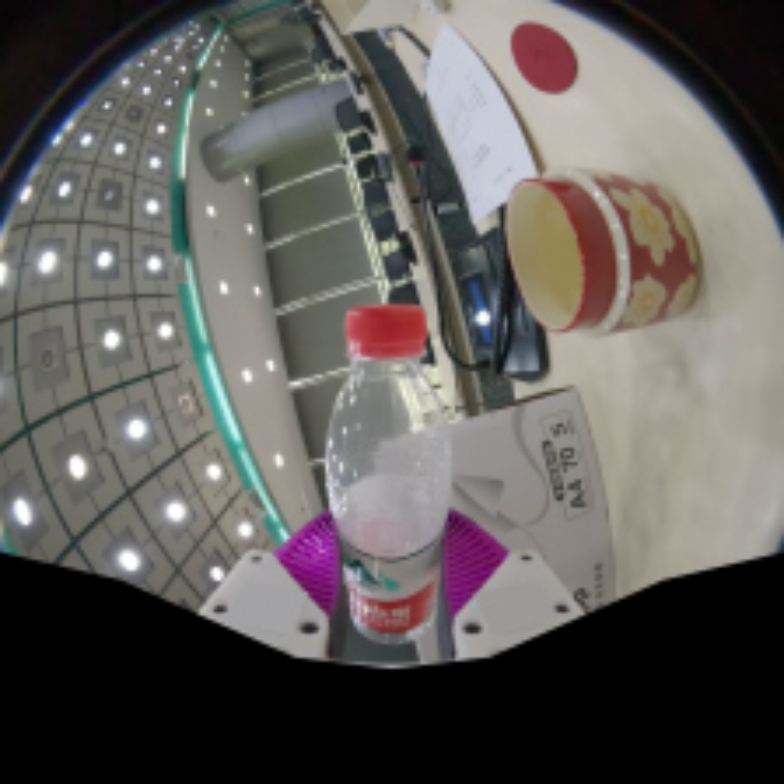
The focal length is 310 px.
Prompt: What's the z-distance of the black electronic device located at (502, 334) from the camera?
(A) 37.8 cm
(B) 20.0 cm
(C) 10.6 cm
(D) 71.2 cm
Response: A

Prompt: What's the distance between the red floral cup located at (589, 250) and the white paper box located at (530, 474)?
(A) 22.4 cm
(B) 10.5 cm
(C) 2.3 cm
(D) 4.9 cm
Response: A

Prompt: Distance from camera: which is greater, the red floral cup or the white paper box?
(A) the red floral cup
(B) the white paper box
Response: B

